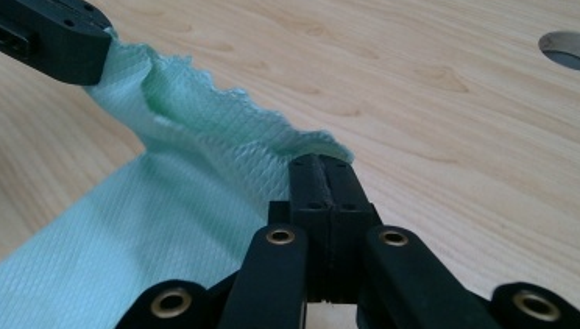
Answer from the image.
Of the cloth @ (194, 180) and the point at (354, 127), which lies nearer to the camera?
Closer: the cloth @ (194, 180)
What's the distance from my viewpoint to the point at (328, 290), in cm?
Close to 7.7 centimetres.
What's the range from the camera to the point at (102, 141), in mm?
The depth is 217 millimetres.
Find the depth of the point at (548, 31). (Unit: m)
Its depth is about 0.264 metres.
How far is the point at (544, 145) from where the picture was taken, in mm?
Maybe 197 millimetres.
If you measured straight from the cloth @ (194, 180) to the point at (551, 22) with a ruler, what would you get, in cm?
Looks like 30.0 centimetres.
